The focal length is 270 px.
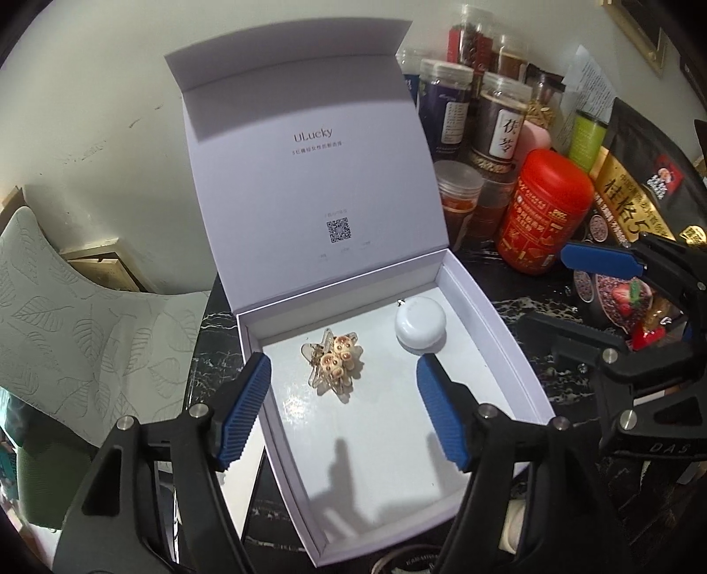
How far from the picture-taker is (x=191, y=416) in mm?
69

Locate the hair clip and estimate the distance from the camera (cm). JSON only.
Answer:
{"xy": [332, 360], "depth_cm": 21.9}

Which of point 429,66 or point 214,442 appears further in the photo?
point 429,66

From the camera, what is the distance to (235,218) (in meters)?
0.213

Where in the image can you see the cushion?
[66, 317]

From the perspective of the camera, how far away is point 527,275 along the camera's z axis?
1.043 feet

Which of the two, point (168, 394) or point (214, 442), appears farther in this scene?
point (168, 394)

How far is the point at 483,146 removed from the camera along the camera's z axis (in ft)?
0.842

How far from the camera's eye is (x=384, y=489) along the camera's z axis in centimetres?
18.3

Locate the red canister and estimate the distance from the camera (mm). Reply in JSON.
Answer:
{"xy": [543, 212], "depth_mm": 240}

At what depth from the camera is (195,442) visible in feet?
0.194

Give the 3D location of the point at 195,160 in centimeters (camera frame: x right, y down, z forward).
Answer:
(-13.1, -10.7, 19.4)

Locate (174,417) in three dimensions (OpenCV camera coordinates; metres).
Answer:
(-0.377, 0.298, 0.461)

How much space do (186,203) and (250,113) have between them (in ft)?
1.169

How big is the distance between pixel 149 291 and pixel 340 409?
79.3 cm

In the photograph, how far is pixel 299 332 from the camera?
10.92 inches

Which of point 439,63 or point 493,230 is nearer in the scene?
point 439,63

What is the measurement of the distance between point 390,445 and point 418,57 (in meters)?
0.393

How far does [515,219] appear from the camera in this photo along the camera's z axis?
28.3 centimetres

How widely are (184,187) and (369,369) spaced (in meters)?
0.464

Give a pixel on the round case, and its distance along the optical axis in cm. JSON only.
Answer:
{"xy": [420, 324], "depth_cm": 24.1}
